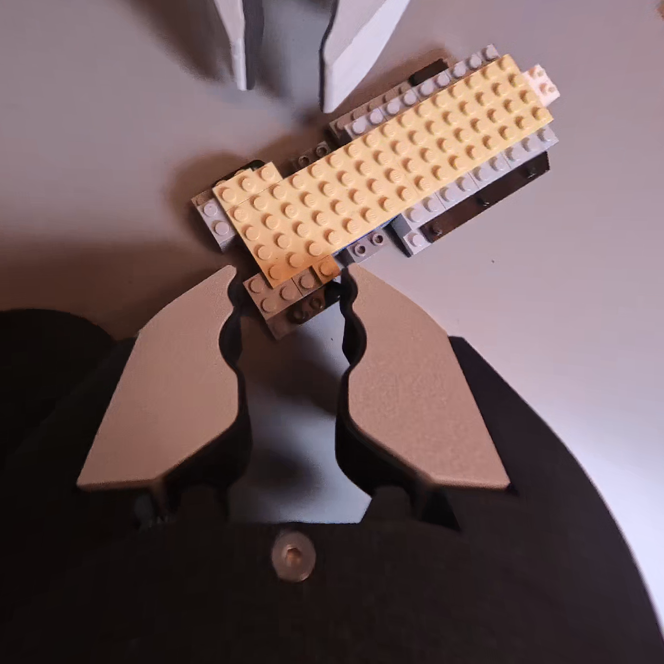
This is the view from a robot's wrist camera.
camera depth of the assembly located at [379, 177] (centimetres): 13
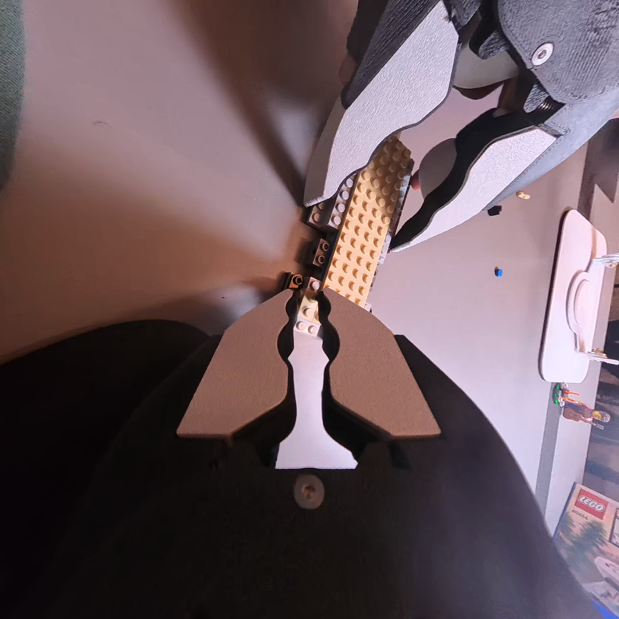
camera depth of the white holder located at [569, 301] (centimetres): 34
